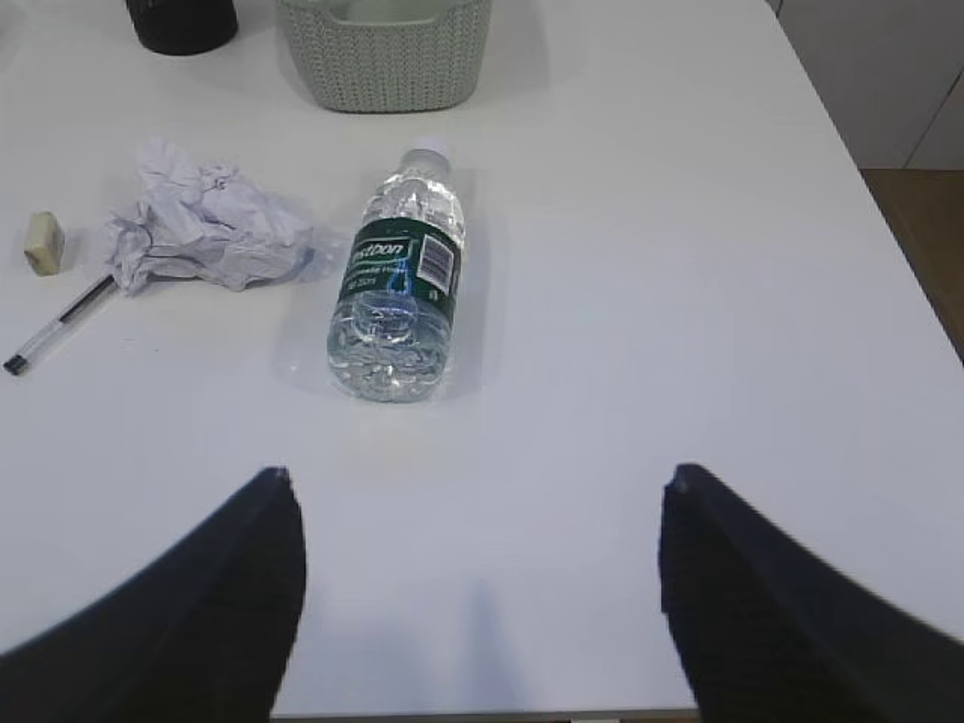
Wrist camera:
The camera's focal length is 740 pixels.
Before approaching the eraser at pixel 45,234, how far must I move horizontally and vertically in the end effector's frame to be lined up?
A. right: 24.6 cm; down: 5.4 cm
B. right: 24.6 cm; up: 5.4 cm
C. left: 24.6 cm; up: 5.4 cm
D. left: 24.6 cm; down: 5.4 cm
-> D
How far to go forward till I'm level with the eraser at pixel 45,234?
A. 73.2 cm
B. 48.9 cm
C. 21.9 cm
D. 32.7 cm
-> D
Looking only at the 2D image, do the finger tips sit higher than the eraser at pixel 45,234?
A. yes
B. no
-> B
